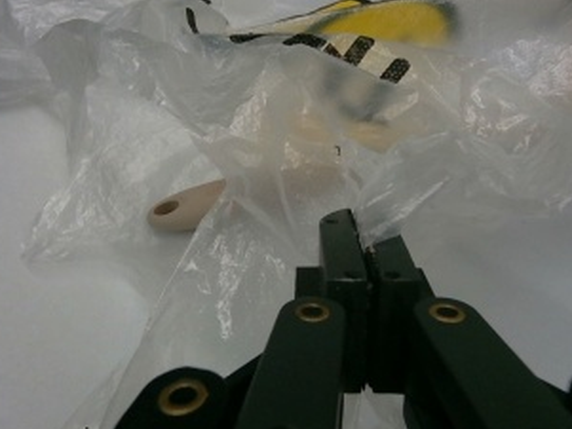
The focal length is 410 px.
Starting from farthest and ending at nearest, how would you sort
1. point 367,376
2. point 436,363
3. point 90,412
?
point 90,412 > point 367,376 > point 436,363

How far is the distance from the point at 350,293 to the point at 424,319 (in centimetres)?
1.6

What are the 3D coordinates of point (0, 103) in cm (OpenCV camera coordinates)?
(-19.2, -7.5, 28.8)

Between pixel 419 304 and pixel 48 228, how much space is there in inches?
8.33

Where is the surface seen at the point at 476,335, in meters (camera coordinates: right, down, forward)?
(0.029, 0.018, 0.061)

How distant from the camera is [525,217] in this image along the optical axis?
0.19 meters

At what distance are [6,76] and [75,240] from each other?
140 millimetres

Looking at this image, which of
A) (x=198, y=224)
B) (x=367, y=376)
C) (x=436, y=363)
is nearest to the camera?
(x=436, y=363)

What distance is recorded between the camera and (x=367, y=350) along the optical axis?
8.0cm

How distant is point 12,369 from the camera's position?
0.18 meters

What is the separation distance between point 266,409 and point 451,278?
0.15 metres

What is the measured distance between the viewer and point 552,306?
172 millimetres

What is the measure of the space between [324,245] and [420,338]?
3.2 centimetres

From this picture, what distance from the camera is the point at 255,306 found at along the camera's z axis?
172 millimetres

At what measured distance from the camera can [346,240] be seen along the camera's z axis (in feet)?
0.30

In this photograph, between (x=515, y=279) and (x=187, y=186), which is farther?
(x=187, y=186)

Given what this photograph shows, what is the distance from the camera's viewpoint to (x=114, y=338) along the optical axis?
0.609ft

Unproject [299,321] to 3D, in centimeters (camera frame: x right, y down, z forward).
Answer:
(0.2, 1.8, 6.8)

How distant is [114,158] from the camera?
0.787ft

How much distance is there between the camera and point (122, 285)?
0.659ft

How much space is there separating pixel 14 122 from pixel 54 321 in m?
0.15

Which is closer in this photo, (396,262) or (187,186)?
(396,262)
